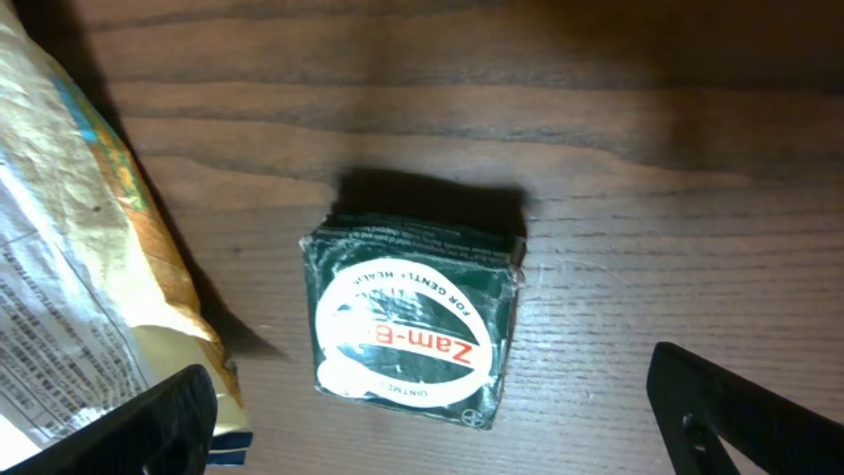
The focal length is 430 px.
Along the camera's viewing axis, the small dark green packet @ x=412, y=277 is 11.8 cm out.
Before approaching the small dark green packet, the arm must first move 0.2 cm left and 1.2 cm up.
